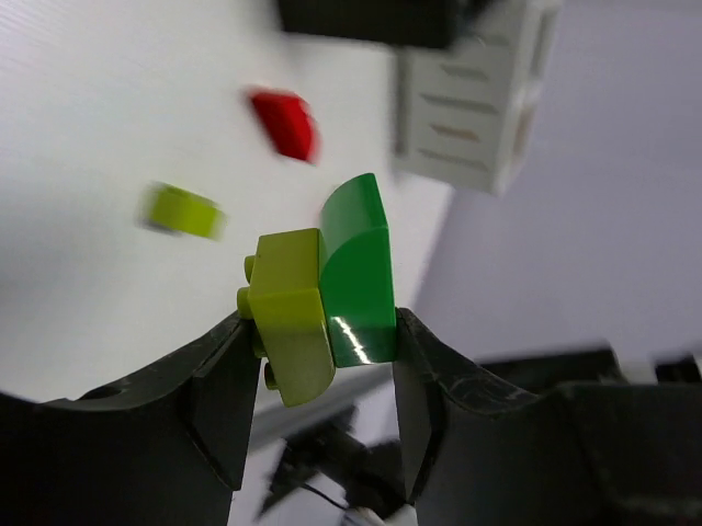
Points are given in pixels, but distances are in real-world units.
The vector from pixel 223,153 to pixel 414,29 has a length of 151 mm.
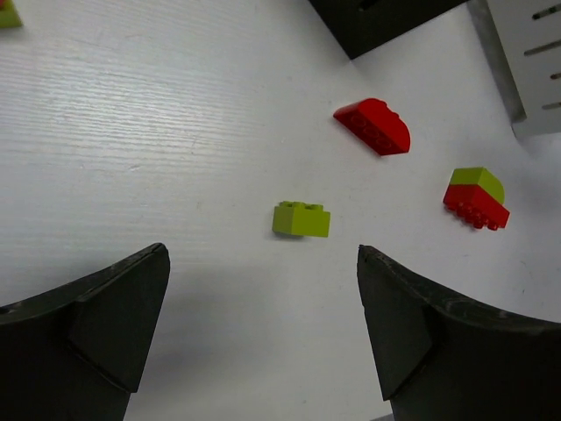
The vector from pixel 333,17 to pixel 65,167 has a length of 224 mm.
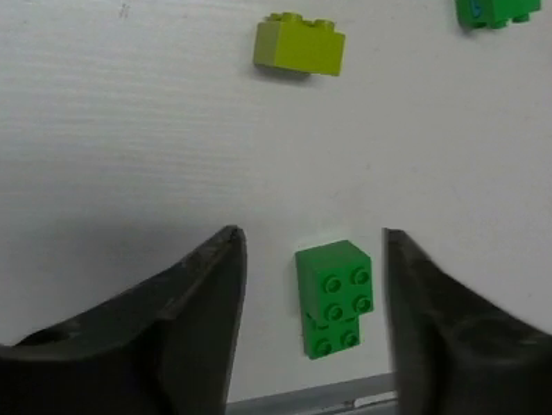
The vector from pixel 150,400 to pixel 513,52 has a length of 303 mm.
